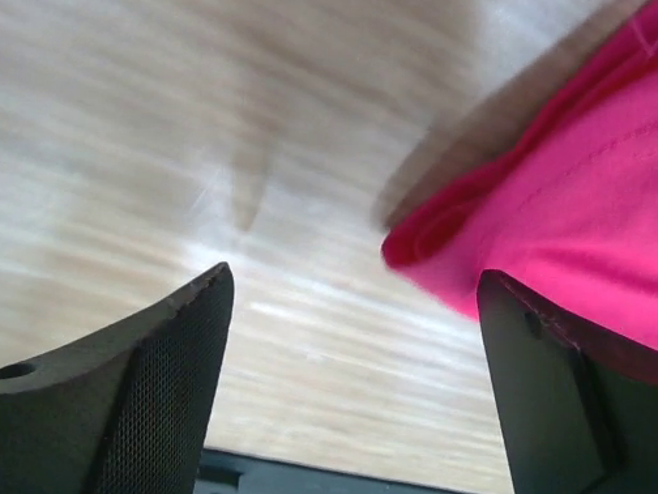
Q1. sideways move needed to align with the cloth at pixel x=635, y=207?
A1. 7.8 centimeters to the right

Q2. Report the depth value at the cloth.
A2. 14.4 centimeters

